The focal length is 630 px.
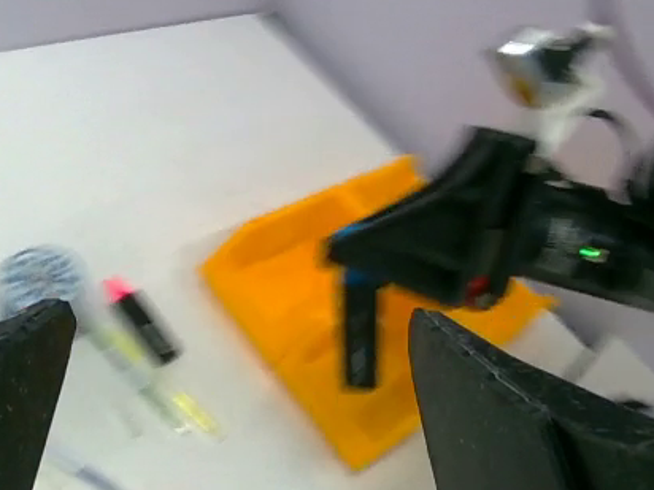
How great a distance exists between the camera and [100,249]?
0.60 m

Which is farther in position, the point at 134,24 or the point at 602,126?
the point at 134,24

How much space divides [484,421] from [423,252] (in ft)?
0.87

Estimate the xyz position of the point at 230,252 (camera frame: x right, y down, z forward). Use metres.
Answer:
(-0.094, 0.008, 0.602)

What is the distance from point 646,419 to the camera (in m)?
0.09

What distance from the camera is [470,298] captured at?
356 millimetres

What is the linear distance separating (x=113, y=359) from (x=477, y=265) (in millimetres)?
340

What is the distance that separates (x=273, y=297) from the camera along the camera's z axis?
648 millimetres

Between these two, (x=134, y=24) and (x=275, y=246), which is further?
(x=134, y=24)

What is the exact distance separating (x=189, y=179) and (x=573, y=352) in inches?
20.18

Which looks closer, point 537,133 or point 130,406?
point 537,133

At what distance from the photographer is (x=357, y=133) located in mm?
894

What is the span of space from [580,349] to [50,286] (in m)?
0.63

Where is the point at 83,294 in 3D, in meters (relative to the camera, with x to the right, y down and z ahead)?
(-0.227, 0.046, 0.561)

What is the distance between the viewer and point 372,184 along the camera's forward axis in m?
0.73

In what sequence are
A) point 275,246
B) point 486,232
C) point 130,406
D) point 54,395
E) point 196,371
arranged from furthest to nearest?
point 275,246 > point 196,371 > point 130,406 > point 486,232 > point 54,395

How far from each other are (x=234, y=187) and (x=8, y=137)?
9.95 inches

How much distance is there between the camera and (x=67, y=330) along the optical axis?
147mm

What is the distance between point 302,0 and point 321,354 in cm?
61.2

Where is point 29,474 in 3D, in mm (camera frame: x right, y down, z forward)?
(-61, 47, 121)

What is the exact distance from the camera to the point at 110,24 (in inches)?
31.50

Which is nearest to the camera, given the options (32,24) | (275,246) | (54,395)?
(54,395)

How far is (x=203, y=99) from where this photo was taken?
0.80 m
